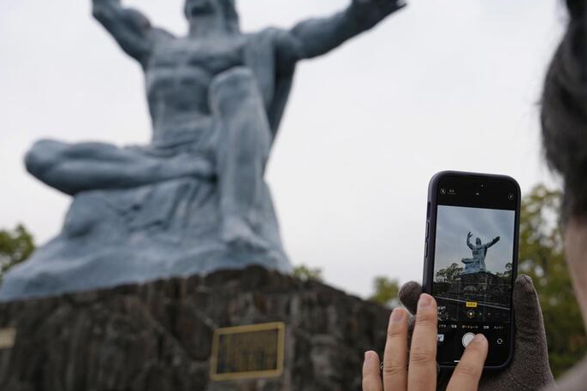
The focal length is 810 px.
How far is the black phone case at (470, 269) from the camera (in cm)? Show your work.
Edges: (463, 172), (452, 370)
True span ≈ 22.3 cm
Span in pixels = √((463 - 452)² + (370 - 172)²) = 198 px
Depth = focal length · true span / span in pixels = 810 · 22.3 / 198 = 91.2 cm
